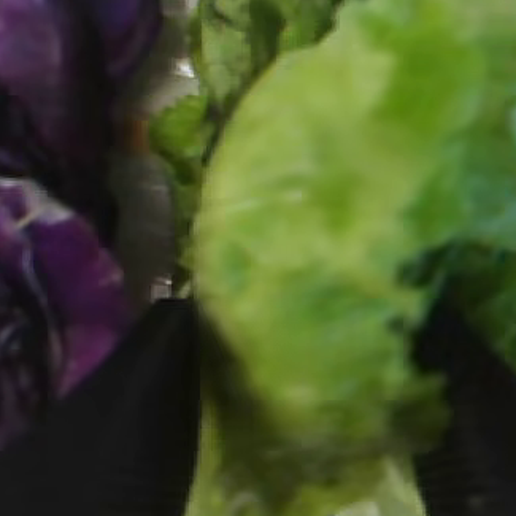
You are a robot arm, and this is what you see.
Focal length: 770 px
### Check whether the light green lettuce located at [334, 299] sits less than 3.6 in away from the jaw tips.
yes

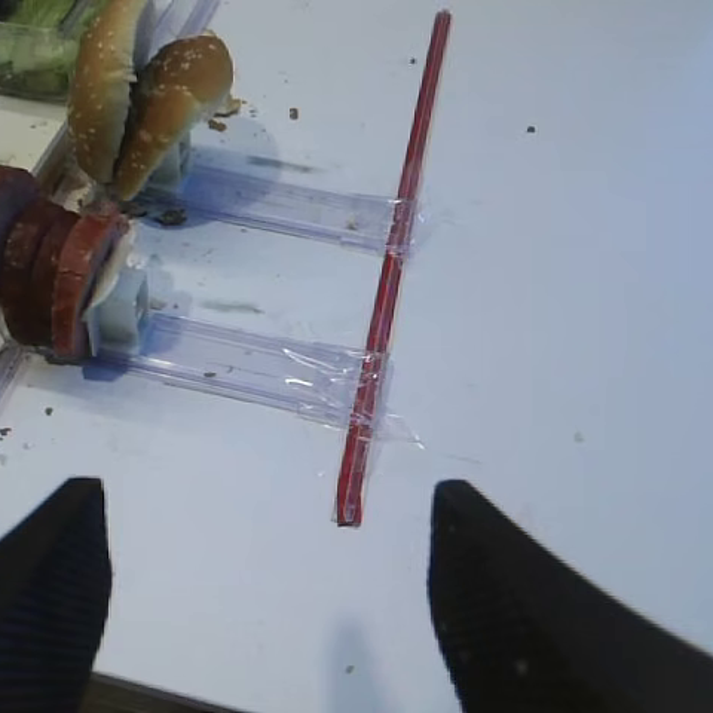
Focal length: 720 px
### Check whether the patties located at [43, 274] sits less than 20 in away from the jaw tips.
yes

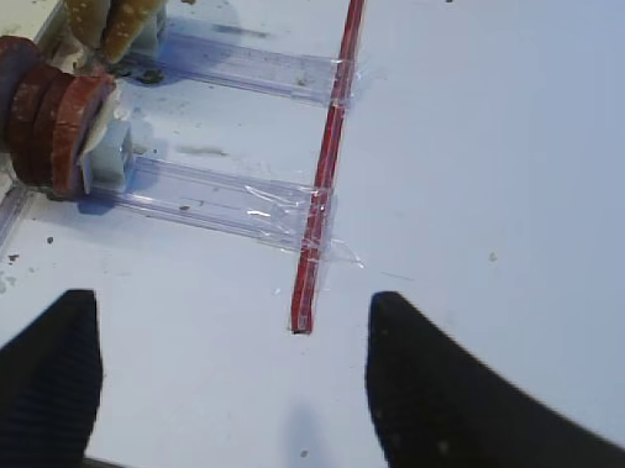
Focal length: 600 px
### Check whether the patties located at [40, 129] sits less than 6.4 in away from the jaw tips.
no

